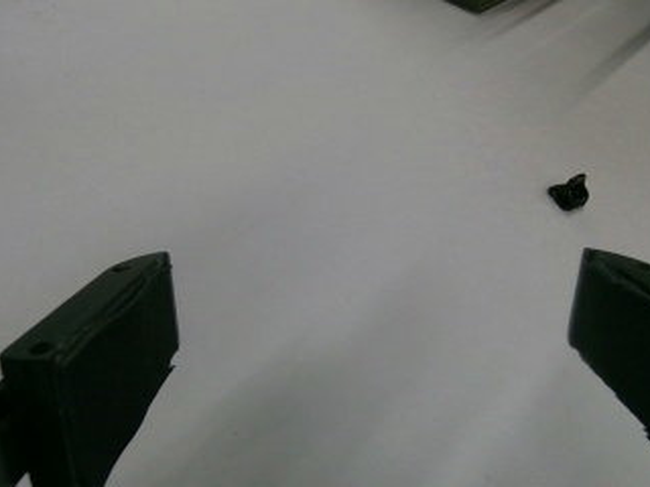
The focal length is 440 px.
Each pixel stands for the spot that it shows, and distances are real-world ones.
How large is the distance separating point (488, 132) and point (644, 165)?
76 mm

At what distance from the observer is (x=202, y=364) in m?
0.140

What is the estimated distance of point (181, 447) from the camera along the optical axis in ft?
0.410

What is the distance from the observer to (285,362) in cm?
14.2

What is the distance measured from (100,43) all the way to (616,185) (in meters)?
0.282

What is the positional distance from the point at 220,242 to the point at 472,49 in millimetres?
203

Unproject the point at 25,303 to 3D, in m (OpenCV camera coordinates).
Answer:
(-0.103, 0.021, 0.150)

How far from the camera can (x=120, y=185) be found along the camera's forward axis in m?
0.185

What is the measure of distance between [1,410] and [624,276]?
0.332ft

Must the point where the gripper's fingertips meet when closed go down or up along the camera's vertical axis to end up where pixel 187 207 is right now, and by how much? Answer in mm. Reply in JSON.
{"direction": "up", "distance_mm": 22}

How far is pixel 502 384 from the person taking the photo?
0.141 meters

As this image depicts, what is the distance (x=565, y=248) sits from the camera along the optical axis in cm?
17.7

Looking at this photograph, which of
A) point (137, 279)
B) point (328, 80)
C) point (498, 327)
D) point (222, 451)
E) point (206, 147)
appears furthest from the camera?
point (328, 80)

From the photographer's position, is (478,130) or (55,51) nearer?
(478,130)

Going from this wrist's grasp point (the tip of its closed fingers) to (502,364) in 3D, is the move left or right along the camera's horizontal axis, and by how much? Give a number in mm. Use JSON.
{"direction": "right", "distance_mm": 49}

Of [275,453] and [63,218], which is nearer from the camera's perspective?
[275,453]

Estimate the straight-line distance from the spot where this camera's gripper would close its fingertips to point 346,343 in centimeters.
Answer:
4.3

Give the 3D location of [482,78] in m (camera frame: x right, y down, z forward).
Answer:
(0.090, -0.094, 0.250)

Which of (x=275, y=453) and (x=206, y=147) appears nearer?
(x=275, y=453)

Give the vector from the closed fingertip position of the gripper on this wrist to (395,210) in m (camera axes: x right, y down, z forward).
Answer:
(0.019, -0.022, 0.071)

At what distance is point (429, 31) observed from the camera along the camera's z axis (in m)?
0.281

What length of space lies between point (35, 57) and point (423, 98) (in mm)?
212

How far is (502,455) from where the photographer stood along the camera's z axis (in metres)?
0.128

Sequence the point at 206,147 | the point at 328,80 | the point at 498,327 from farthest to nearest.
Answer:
the point at 328,80, the point at 206,147, the point at 498,327

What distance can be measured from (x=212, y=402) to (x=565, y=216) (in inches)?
6.29

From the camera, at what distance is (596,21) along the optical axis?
0.995ft

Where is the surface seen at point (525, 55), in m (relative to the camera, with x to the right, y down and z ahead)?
(0.123, -0.115, 0.268)
